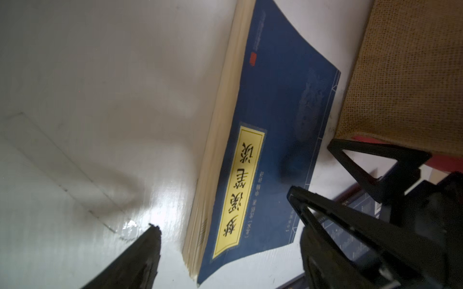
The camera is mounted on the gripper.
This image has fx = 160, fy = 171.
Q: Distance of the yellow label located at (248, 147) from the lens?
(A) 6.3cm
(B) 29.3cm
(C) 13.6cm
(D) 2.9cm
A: C
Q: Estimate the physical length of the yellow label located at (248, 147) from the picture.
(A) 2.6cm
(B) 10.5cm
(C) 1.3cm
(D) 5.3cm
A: B
